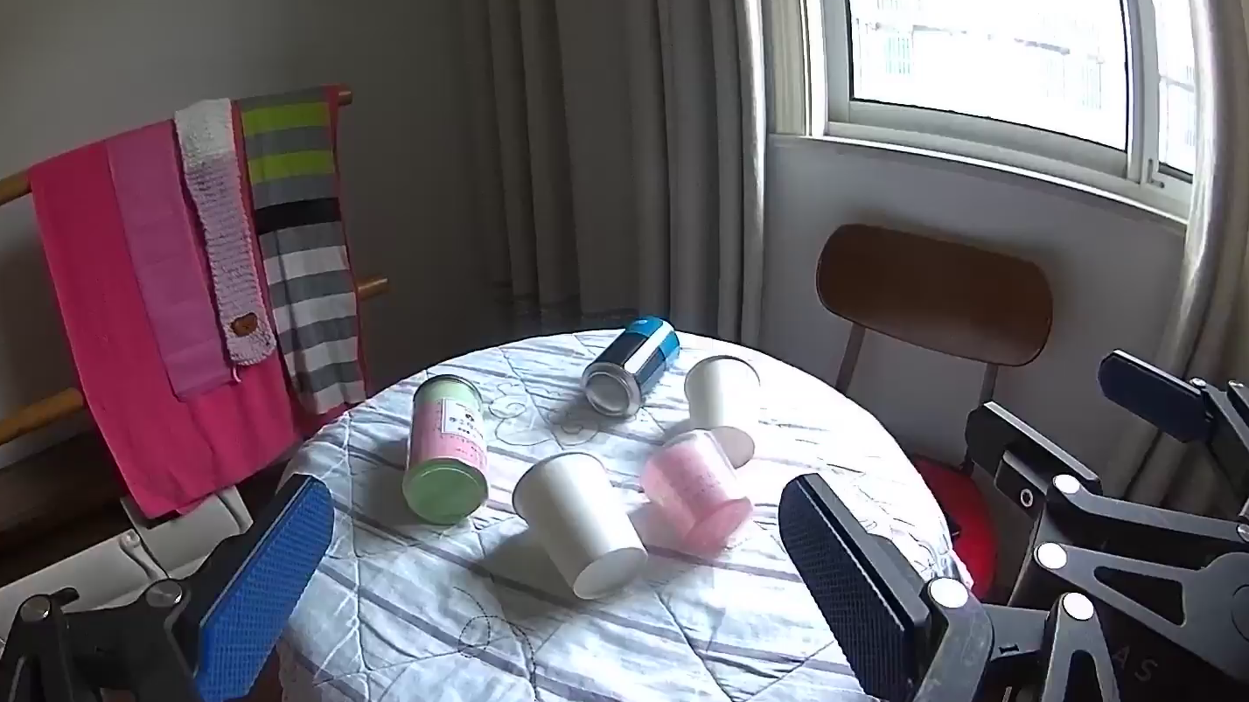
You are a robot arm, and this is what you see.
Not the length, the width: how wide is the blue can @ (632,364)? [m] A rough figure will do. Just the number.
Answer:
0.06
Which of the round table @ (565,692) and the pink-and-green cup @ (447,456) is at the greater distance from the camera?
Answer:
pink-and-green cup
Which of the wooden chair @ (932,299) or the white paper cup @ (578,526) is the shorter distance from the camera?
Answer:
white paper cup
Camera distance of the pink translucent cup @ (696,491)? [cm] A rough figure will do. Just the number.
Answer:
34
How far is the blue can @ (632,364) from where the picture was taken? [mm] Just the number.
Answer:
500
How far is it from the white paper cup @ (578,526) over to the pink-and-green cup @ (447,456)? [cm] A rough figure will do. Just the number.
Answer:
11
